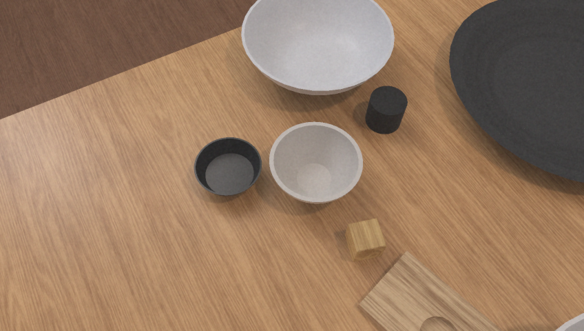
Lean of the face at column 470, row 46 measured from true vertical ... 65 degrees
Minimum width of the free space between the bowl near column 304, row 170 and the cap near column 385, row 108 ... 4.2 centimetres
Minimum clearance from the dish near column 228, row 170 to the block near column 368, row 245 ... 9.0 centimetres
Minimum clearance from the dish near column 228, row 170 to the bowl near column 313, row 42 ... 6.5 centimetres
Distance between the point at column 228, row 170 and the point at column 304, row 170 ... 7.2 centimetres
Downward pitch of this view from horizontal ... 59 degrees
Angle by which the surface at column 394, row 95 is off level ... 0 degrees
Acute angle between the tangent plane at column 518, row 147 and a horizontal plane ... 25 degrees
